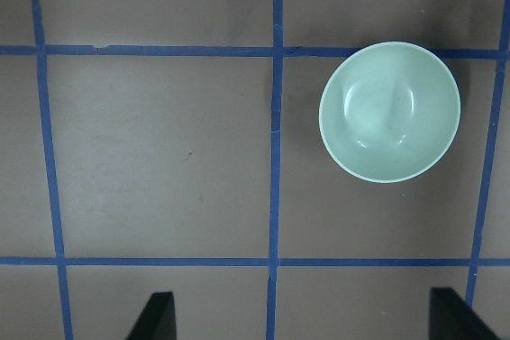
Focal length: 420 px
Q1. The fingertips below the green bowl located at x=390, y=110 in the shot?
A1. yes

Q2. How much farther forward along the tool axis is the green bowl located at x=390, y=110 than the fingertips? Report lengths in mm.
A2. 299 mm

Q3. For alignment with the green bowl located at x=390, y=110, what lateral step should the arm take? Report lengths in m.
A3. 0.118 m to the right

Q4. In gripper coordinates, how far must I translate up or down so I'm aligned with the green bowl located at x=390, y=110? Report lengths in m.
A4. 0.065 m up

